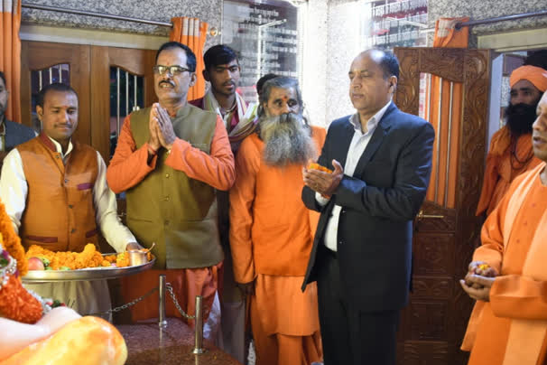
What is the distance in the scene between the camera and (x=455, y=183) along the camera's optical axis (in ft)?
14.9

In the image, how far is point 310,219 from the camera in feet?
12.1

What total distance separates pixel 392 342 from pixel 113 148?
3.19 metres

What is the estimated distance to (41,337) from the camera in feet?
4.81

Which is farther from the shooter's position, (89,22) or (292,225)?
(89,22)

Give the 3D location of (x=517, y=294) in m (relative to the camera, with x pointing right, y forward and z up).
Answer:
(0.93, 2.21, -0.43)

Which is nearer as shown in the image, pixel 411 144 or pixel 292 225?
pixel 411 144

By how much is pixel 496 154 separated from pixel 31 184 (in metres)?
3.30

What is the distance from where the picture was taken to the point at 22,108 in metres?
4.67

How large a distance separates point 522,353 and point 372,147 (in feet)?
3.90

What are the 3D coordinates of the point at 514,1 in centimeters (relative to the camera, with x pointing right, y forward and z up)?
(192, 469, 144)

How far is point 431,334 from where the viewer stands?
460cm

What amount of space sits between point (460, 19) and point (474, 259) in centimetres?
291

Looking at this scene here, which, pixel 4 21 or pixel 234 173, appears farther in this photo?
pixel 4 21

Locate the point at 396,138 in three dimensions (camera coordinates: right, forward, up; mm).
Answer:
(611, 2885, 216)

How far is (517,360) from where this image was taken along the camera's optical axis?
2240mm

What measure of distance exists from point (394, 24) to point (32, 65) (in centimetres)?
359

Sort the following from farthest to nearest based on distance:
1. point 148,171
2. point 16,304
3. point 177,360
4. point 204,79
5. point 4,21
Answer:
1. point 204,79
2. point 4,21
3. point 148,171
4. point 177,360
5. point 16,304

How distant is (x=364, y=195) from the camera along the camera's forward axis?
281cm

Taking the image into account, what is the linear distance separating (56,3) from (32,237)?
7.40 feet

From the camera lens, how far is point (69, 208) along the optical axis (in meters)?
3.27

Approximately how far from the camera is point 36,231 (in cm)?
322

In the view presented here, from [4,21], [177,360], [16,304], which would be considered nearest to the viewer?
[16,304]
